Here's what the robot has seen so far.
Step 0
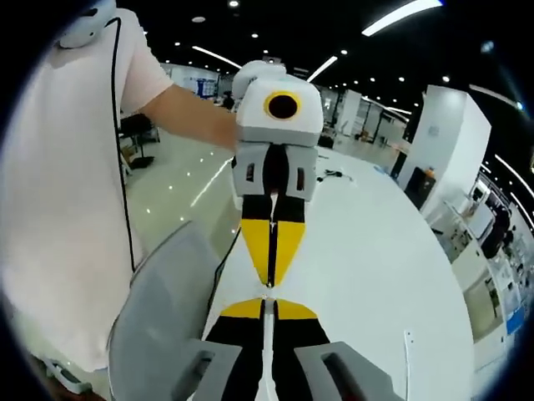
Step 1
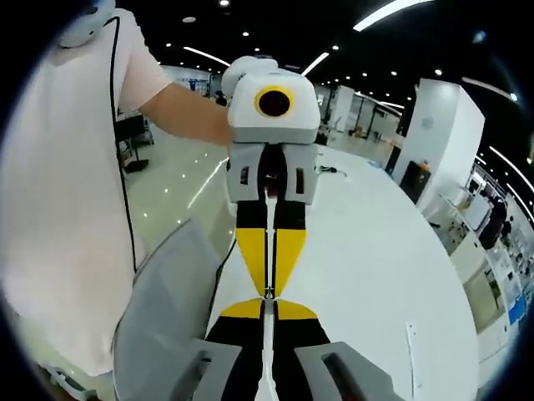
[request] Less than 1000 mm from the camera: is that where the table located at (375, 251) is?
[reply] yes
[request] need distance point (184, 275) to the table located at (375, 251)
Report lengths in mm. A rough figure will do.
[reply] approx. 651 mm
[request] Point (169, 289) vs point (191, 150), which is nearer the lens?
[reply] point (169, 289)
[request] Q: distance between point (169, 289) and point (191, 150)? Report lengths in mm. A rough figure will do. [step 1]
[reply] approx. 3840 mm
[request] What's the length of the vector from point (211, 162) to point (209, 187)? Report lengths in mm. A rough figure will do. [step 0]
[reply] approx. 876 mm
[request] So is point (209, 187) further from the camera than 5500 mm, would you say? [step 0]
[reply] no
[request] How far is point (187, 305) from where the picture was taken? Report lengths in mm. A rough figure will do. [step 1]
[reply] approx. 325 mm
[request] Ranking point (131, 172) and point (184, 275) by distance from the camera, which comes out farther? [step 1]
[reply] point (131, 172)
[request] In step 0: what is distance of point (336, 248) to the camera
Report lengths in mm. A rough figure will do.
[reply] approx. 586 mm
